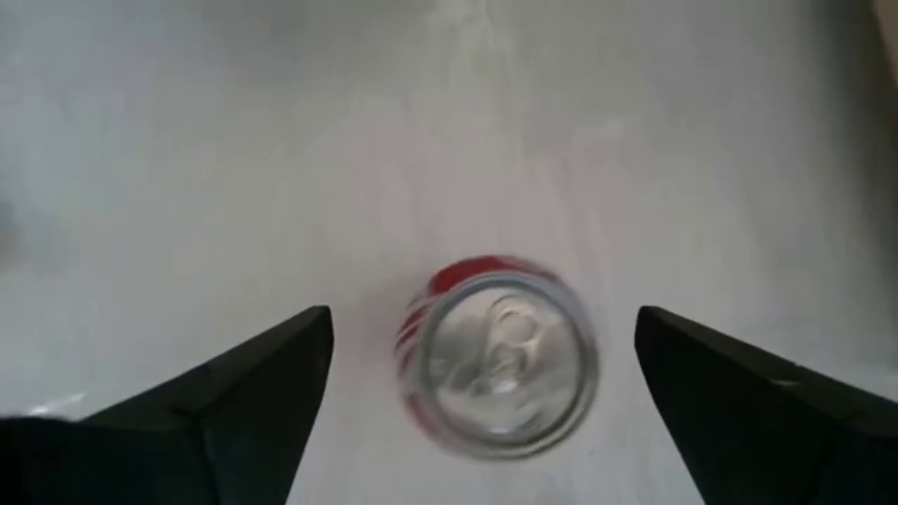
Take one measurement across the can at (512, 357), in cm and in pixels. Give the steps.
True span ≈ 11.0 cm
Opposite edges: (396, 357), (597, 357)
Span in the image = 597 - 396 = 201 px
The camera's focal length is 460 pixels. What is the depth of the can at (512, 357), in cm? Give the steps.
Depth = focal length * true span / span in the image = 460 * 11.0 / 201 = 25.2 cm
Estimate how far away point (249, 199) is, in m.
0.25
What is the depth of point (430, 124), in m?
0.26
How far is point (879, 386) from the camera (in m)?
0.26
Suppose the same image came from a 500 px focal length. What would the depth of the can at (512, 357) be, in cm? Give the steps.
Depth = focal length * true span / span in the image = 500 * 11.0 / 201 = 27.4 cm
